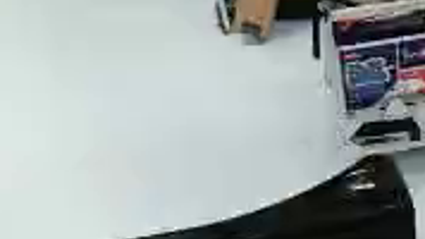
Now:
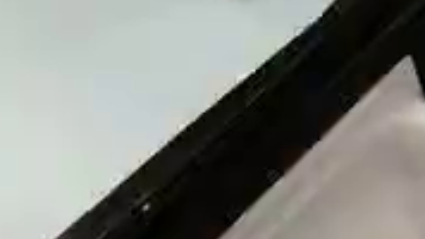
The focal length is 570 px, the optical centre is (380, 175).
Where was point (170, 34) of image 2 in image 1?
[167, 60]
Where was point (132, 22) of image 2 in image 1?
[137, 41]
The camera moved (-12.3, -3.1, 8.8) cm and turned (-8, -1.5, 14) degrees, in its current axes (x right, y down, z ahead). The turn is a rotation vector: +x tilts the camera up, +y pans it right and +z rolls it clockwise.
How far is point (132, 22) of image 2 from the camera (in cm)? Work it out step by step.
Match in image 1: (137, 41)
Lens distortion: small
With the camera's turn undone = (137, 41) rotated by (8, 1.5, -14) degrees = (110, 20)
Parallax in x = 110 - 132 = -22 px
Pixels from centre = 110 - 380 = -270 px
Depth = (focal length * move right - pixels from centre * move ahead) / parallax = (570 * (-12.3) - (-270) * 8.8) / (-22) = (-7011 - (-2376)) / (-22) = -4635 / (-22) = 210.7 cm
